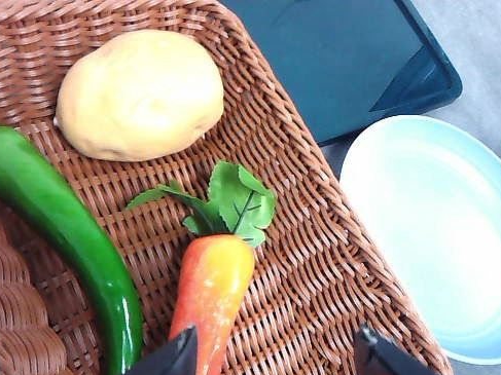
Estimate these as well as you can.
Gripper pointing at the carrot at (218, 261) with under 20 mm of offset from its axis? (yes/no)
no
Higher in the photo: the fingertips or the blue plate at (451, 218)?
the blue plate at (451, 218)
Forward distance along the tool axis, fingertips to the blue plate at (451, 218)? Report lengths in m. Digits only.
0.255
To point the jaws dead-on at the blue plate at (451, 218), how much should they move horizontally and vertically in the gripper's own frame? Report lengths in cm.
right 14.3, then down 4.1
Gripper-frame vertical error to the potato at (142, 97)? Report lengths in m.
up 0.060
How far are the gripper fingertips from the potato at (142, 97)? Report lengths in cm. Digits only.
15.8
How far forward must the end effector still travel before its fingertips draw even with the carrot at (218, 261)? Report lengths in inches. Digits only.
4.0
